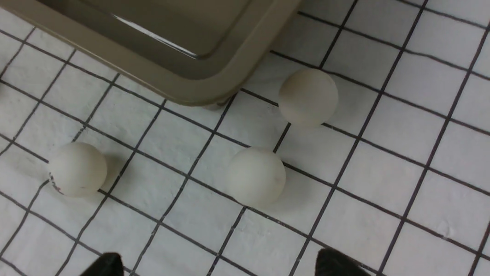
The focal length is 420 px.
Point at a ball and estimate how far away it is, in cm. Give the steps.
Position in the image: (308, 93)
Edges: (279, 98), (338, 98)
Span in pixels = 338 - 279 = 59 px
True span: about 4.0 cm
Distance from the camera = focal length * true span / span in pixels = 420 * 4.0 / 59 = 28.5 cm
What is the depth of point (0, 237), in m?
0.311
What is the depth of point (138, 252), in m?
0.294
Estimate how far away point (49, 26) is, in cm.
25.6
